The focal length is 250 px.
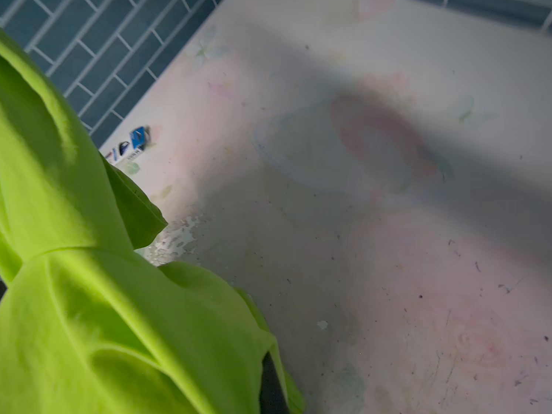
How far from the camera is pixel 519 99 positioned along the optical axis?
0.326 m

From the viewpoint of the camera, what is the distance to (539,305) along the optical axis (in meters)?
0.256

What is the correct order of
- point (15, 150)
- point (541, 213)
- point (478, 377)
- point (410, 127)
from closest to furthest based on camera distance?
point (15, 150) < point (478, 377) < point (541, 213) < point (410, 127)

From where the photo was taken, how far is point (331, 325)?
295 mm

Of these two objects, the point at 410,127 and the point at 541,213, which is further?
the point at 410,127

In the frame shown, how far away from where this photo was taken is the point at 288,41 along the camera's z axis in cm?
47.0

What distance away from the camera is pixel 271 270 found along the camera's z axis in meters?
0.337

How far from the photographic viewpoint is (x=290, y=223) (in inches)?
13.86

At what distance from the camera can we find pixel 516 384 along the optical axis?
24.0cm

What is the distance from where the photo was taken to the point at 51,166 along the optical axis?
10.3 centimetres

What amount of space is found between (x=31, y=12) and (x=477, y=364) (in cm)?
77.4

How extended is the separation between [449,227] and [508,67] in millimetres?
205

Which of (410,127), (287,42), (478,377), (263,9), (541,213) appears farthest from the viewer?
(263,9)

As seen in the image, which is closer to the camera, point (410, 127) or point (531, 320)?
point (531, 320)

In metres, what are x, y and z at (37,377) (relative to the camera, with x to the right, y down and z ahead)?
(-0.079, 0.053, 0.073)

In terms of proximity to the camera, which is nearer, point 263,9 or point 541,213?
point 541,213

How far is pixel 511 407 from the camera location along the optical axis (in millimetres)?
236

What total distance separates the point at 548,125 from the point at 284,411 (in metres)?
0.403

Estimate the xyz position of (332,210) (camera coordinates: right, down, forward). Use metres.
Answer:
(0.073, 0.006, 0.342)

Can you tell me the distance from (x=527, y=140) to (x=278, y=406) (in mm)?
385

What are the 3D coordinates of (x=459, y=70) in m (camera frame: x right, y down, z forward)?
(0.235, -0.165, 0.359)

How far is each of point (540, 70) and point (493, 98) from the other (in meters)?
0.054

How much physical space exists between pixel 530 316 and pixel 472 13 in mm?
378
